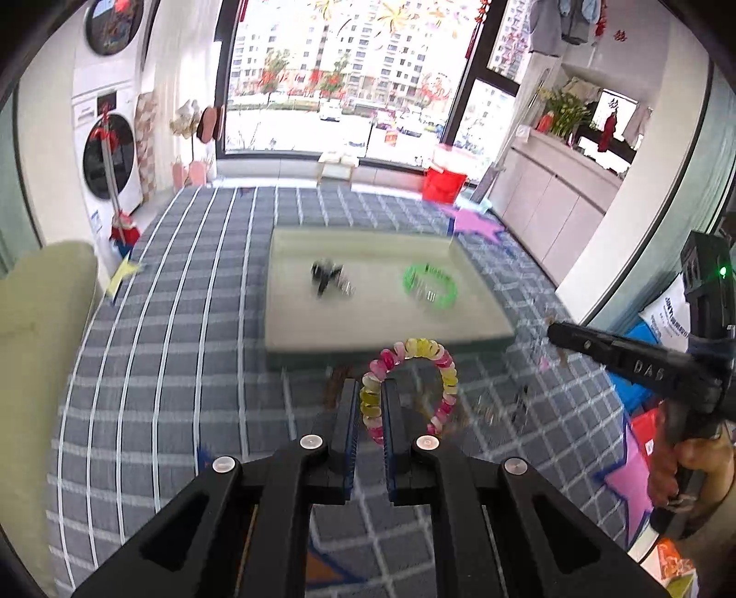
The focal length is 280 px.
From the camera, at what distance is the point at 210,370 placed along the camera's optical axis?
0.23 m

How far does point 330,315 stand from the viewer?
0.31m

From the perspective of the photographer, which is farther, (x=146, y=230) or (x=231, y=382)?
(x=146, y=230)

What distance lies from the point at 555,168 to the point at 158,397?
7.014 feet

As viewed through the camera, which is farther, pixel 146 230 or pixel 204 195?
pixel 204 195

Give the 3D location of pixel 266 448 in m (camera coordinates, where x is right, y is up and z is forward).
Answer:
(-0.086, -0.109, 0.203)

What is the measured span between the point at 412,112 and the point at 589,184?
135.4cm

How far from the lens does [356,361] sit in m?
0.27

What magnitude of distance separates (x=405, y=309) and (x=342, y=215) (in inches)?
9.32

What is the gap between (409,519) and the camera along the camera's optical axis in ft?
0.60

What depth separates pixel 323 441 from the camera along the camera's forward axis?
0.08 m

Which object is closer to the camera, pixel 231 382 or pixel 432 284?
pixel 231 382

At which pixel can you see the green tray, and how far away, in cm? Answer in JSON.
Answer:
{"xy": [460, 340], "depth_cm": 28.5}

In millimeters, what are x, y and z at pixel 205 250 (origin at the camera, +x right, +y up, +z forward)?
(-236, 91, 348)

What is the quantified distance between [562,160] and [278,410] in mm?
2036

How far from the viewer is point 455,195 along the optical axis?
1.93 metres

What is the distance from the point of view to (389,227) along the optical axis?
0.49 m

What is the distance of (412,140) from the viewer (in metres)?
1.90
